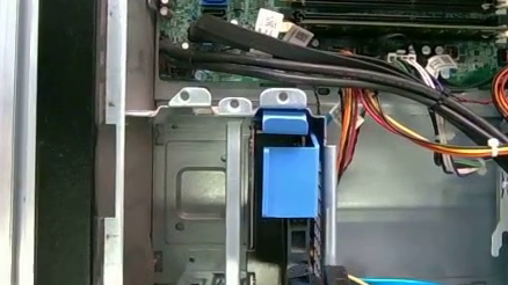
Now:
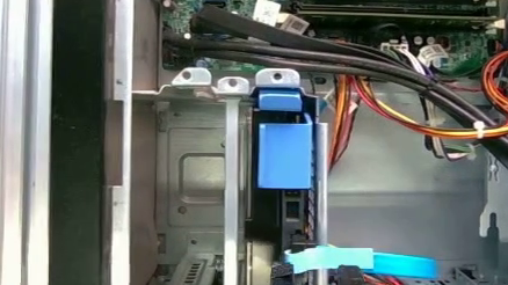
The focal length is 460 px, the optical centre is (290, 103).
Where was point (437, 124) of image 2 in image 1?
[448, 140]
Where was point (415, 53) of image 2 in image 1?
[423, 64]
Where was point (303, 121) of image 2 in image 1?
[309, 143]
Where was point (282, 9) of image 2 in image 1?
[285, 19]
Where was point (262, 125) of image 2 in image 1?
[266, 149]
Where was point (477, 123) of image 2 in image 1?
[491, 140]
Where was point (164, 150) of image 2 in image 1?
[161, 164]
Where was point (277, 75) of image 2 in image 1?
[283, 95]
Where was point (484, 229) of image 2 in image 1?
[495, 249]
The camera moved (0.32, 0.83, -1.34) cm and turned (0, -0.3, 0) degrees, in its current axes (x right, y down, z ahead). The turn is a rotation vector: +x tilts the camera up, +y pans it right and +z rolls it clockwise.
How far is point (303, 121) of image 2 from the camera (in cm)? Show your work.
In image 1: (309, 143)
Lens distortion: small
With the camera's turn undone = (309, 143) rotated by (0, 0.3, 0) degrees = (311, 143)
Parallax in y = 143 - 121 = 22 px
Pixels from centre = 143 - 103 = 40 px
Depth = (focal length * move down - pixels from centre * move ahead) / parallax = (460 * 0.83 - 40 * (-1.34)) / 22 = (381.8 - (-53.6)) / 22 = 435.4 / 22 = 19.8 cm
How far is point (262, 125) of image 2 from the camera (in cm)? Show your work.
In image 1: (266, 149)
Lens distortion: small
With the camera's turn undone = (266, 149) rotated by (0, 0.3, 0) degrees = (268, 149)
Parallax in y = 149 - 125 = 24 px
Pixels from centre = 149 - 103 = 46 px
Depth = (focal length * move down - pixels from centre * move ahead) / parallax = (460 * 0.83 - 46 * (-1.34)) / 24 = (381.8 - (-61.64)) / 24 = 443.44 / 24 = 18.5 cm
